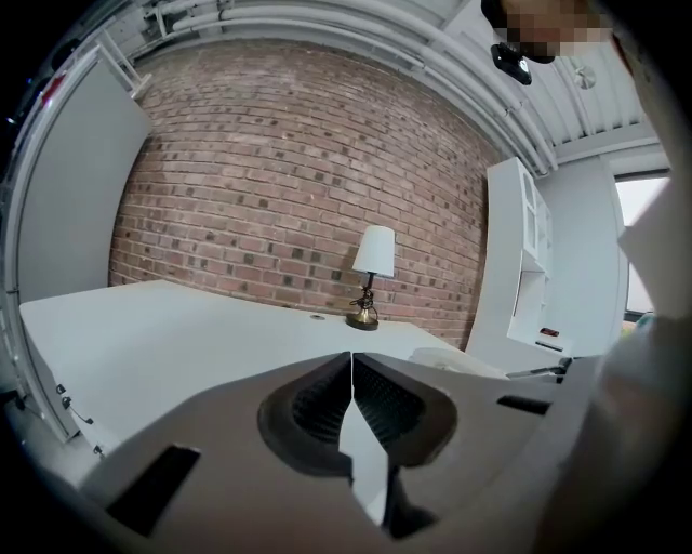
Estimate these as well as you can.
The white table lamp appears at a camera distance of five hundred fifty-seven millimetres.
